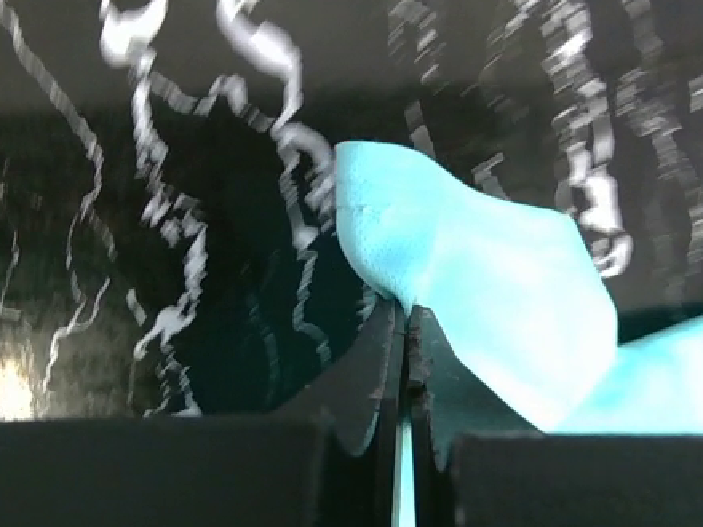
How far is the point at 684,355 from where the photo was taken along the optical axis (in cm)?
29.4

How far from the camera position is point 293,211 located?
23.6 centimetres

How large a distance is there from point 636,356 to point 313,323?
6.20 inches

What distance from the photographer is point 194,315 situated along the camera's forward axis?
229 mm

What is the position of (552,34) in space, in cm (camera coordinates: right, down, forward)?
(8.9, -10.1, 26.3)

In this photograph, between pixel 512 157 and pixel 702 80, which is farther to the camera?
pixel 702 80

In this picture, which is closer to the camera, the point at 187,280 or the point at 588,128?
the point at 187,280

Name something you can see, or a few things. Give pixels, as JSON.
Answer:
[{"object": "cloth", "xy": [462, 264]}]

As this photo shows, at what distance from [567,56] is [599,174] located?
0.056 m

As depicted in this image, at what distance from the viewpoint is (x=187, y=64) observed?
0.220m

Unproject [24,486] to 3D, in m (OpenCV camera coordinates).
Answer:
(-0.017, 0.012, 0.035)

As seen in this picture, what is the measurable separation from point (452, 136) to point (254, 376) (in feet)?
0.403

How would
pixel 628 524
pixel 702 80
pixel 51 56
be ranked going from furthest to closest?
pixel 702 80
pixel 51 56
pixel 628 524

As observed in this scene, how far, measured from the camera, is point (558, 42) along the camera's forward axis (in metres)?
0.265

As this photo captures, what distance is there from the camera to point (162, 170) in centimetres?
22.1

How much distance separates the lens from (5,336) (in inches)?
8.33

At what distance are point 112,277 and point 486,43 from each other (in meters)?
0.171

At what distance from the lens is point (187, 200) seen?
0.224 m
